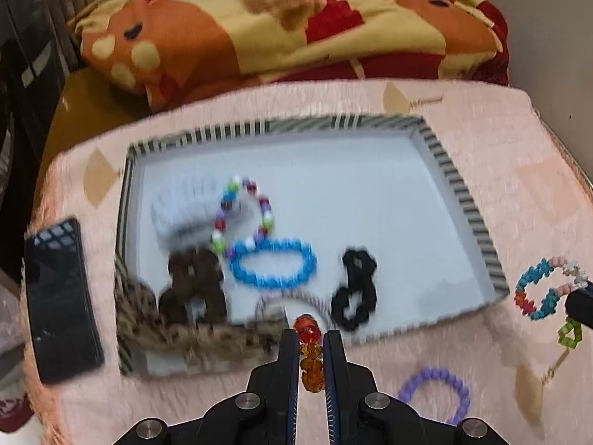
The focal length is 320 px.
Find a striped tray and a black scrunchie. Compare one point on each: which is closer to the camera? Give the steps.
Striped tray: pixel (456, 196), depth ≈ 30.2 cm
Black scrunchie: pixel (355, 290), depth ≈ 26.0 cm
Compare the depths: 26.0 < 30.2
Closer to the camera: black scrunchie
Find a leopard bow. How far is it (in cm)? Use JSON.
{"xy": [189, 336], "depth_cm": 21.7}
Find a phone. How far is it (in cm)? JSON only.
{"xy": [59, 298], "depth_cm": 22.7}
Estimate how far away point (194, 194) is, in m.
0.252
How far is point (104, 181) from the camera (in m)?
0.286
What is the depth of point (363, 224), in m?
0.297
